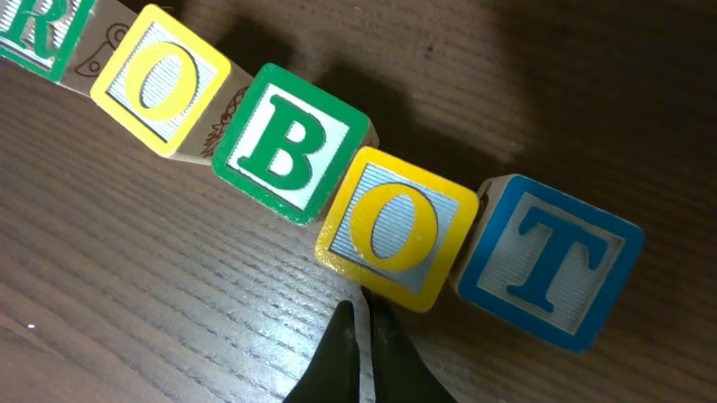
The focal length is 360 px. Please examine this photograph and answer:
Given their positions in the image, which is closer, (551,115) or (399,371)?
(399,371)

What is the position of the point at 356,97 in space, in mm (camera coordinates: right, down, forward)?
(1, -32, 114)

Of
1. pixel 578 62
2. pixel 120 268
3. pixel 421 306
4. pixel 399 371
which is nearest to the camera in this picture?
pixel 399 371

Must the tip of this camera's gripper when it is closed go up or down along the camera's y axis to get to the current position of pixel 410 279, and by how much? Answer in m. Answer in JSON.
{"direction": "up", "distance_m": 0.017}

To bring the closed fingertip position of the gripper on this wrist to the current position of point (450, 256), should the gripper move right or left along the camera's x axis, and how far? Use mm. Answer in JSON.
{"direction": "right", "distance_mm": 21}

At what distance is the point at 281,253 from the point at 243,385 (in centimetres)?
4.6

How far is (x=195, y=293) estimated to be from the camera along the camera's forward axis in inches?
4.79

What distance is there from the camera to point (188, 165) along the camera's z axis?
122mm

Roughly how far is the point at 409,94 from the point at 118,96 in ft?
0.262

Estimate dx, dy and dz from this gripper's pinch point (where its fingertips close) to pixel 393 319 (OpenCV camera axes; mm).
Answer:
(9, -9, -16)

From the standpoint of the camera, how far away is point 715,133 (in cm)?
9.9

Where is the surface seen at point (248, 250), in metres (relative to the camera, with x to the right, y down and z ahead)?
(-0.035, 0.016, 0.119)

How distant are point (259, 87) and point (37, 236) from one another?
0.360 feet

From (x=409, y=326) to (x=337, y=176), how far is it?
56 millimetres

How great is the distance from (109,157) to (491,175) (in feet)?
0.421

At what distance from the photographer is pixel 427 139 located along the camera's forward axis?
11.1 cm

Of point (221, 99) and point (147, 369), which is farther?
point (147, 369)

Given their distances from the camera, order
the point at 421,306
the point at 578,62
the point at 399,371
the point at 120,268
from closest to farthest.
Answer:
the point at 399,371 < the point at 421,306 < the point at 578,62 < the point at 120,268

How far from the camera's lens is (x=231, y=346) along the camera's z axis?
12.0 cm

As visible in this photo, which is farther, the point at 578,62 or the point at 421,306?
the point at 578,62

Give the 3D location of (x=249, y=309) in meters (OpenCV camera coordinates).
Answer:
(-0.035, 0.036, 0.119)

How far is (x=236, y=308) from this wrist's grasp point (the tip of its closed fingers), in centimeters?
4.6

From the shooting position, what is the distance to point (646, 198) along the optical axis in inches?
4.01

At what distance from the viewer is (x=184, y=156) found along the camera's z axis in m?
0.095

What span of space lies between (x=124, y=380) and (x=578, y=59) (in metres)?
0.179

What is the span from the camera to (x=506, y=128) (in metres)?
0.107

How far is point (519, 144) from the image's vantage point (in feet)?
0.350
